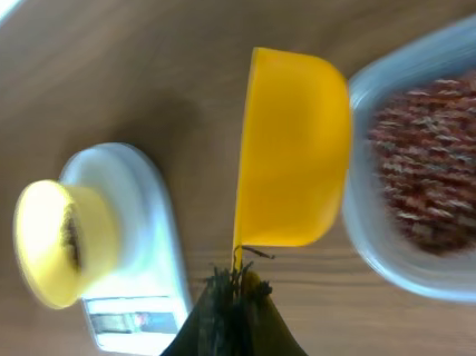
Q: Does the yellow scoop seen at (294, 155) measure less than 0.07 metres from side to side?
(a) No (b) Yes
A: (b) Yes
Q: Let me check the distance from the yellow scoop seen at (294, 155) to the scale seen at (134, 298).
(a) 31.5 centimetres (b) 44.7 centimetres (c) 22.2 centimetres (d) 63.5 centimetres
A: (a) 31.5 centimetres
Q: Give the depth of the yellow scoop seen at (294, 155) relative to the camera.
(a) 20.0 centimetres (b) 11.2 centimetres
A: (b) 11.2 centimetres
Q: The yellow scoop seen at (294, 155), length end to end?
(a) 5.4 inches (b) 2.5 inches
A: (b) 2.5 inches
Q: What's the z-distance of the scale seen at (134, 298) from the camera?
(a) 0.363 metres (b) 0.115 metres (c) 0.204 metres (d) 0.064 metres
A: (a) 0.363 metres
